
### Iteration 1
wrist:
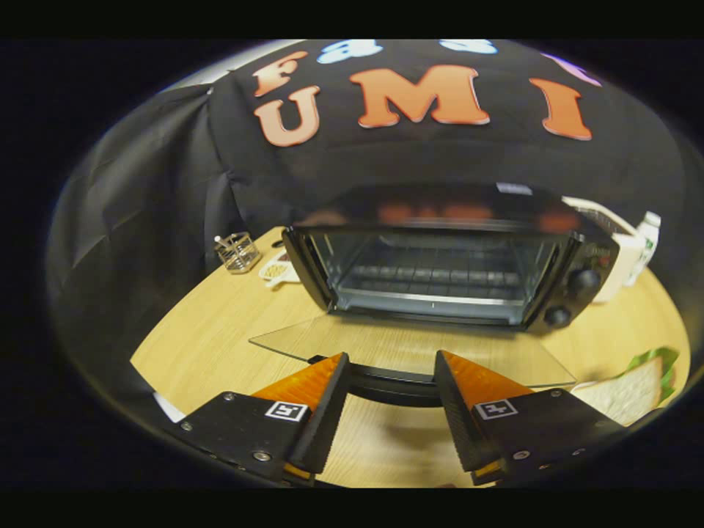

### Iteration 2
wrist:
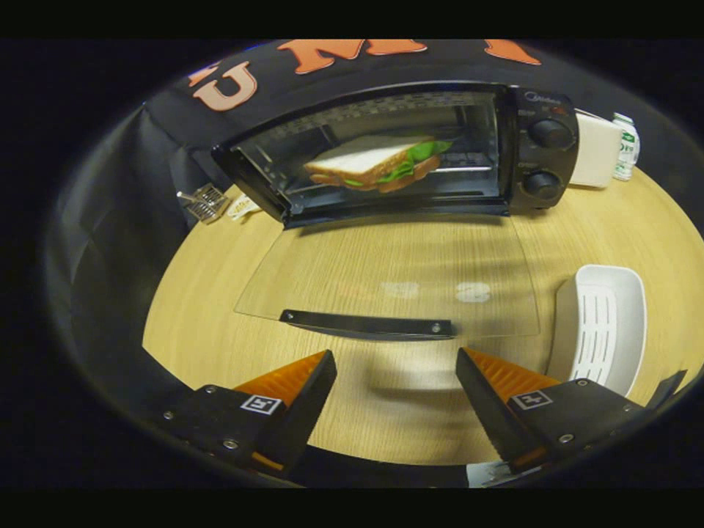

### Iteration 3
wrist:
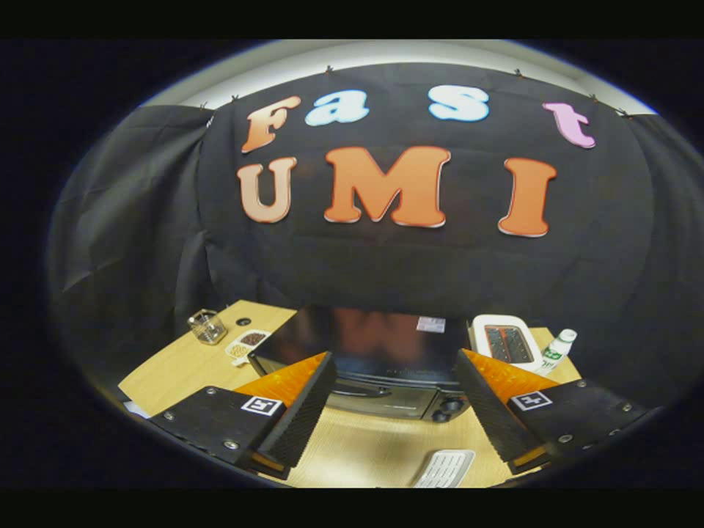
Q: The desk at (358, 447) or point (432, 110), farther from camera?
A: point (432, 110)
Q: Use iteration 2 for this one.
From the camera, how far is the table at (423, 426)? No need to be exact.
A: around 14 centimeters
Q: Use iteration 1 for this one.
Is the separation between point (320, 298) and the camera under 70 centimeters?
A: yes
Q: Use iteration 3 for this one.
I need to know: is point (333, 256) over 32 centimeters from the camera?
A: yes
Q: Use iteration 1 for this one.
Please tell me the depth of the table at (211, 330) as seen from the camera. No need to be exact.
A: around 43 centimeters
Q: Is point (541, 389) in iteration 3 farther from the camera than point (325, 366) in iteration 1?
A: no
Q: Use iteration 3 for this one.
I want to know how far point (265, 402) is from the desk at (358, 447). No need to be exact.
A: around 39 centimeters
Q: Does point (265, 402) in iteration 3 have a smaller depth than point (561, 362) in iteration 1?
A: yes
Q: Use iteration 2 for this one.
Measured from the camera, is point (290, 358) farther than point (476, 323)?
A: yes
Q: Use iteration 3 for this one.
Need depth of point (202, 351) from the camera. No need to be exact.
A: around 61 centimeters
